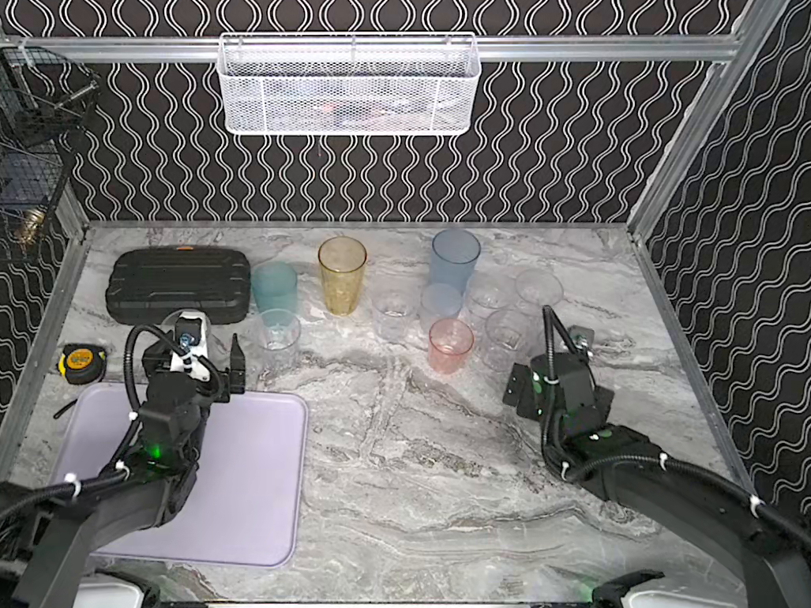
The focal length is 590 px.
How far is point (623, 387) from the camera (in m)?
0.997
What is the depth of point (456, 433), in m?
0.943
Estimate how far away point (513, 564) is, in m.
0.825
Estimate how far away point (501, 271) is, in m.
1.161
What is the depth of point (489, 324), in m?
0.972
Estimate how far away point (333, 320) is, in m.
1.076
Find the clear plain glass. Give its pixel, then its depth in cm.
(396, 304), 107.5 cm
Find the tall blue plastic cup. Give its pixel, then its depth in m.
(455, 252), 0.994 m
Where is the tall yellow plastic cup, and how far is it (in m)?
(342, 262), 0.996 m
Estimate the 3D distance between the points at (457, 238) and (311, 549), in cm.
55.3
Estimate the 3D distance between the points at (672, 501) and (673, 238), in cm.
76.1
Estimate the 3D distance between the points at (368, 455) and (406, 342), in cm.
22.4
